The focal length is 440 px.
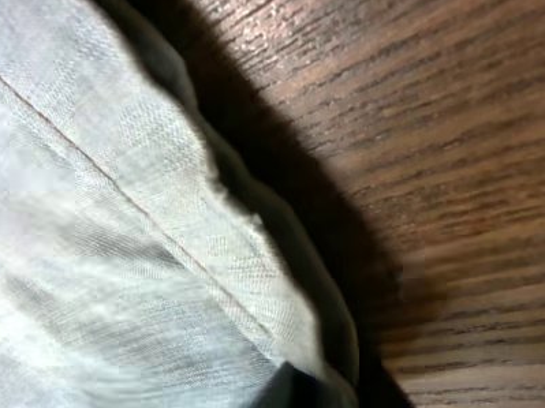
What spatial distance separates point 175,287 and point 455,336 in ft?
0.21

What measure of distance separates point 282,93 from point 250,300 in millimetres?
44

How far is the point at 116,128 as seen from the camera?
0.294 feet

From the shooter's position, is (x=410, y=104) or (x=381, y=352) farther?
(x=381, y=352)

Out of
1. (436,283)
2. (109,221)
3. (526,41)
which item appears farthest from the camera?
(109,221)

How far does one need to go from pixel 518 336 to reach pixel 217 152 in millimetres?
60

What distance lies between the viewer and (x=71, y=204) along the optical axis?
0.11 meters

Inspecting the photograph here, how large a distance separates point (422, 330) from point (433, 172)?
0.03m

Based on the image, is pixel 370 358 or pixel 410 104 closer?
pixel 410 104

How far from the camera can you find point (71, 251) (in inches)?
4.70

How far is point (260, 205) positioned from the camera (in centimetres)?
7.9

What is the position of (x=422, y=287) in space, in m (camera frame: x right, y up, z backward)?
(0.025, -0.014, -0.072)

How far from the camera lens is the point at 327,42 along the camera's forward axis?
0.188ft

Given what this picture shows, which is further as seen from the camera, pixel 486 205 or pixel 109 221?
pixel 109 221

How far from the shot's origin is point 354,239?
0.245ft

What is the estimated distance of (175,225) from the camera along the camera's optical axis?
0.306 ft

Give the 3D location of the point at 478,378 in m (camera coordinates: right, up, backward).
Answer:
(0.039, -0.034, -0.079)

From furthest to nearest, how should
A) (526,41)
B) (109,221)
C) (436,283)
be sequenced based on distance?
(109,221)
(436,283)
(526,41)

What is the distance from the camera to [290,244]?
0.261 ft

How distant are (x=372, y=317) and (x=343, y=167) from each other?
0.03m

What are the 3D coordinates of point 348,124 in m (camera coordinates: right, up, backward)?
(0.011, 0.011, -0.063)

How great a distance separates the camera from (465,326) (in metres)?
0.07
